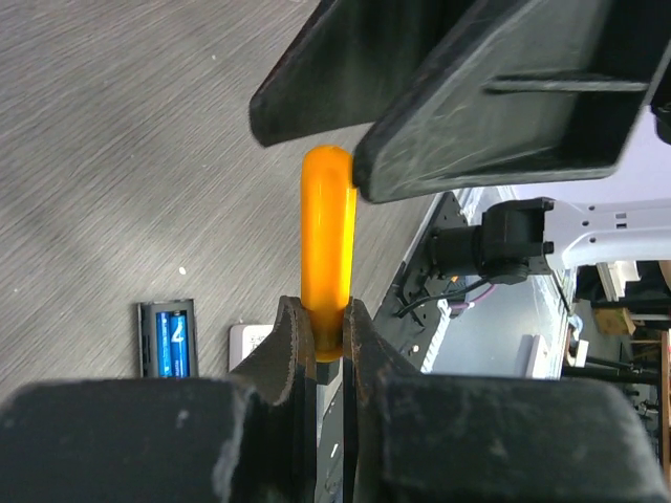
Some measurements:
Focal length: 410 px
Compare the point at (18, 85) with the point at (323, 294): which one is closer to the camera? Reply in plain English.
Answer: Of the point at (18, 85) and the point at (323, 294), nearest the camera position is the point at (323, 294).
Is the point at (319, 154) less than 8 inches from the camera? Reply YES or NO.
Answer: YES
How far does the camera sit from the handle @ (328, 241) (inches)? Reply in plain English.
Answer: In camera coordinates, the handle @ (328, 241) has a depth of 4.6 inches.
how far is the handle @ (328, 241) from the point at (323, 294) in real life
In inches, please. Reply in plain English.
Answer: The point at (323, 294) and the handle @ (328, 241) sit about 0.7 inches from each other.
Straight-line distance, the point at (129, 375) to the point at (337, 304) (inches)? Reply in plain English.
Answer: Taking depth into account, the point at (129, 375) and the point at (337, 304) are 7.7 inches apart.
